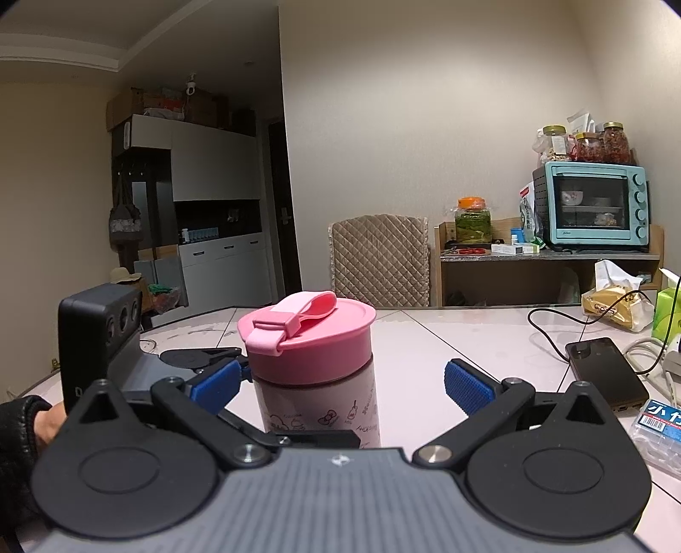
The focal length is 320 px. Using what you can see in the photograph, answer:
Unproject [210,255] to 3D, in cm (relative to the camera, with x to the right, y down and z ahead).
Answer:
(-114.2, -27.8, 257.2)

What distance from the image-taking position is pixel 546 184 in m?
0.888

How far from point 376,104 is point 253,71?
1.594m

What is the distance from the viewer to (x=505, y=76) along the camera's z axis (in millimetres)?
1046

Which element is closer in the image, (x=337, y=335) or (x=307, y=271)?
(x=337, y=335)

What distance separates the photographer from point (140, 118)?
1776 mm

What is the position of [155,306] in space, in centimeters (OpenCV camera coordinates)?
(-139.6, 14.4, 207.4)

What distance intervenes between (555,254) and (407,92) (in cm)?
96.4

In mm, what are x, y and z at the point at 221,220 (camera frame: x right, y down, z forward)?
(-1196, -665, 2944)

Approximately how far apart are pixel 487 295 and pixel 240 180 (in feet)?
8.476

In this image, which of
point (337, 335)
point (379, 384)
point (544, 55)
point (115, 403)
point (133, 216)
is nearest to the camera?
point (115, 403)

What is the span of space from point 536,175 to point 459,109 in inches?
18.11

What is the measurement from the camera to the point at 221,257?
106.18 inches

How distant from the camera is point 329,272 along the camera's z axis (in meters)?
1.594

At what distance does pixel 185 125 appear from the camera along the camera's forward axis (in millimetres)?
2189

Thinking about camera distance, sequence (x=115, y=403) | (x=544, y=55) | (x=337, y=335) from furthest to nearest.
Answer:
(x=544, y=55)
(x=337, y=335)
(x=115, y=403)

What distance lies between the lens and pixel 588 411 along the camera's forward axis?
6.6 centimetres

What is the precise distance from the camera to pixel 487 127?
3.759 ft

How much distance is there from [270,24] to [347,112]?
1.050m

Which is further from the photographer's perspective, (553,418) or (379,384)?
(379,384)

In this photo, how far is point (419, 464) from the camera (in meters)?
0.053

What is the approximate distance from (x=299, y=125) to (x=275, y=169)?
185.7cm

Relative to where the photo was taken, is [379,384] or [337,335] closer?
[337,335]
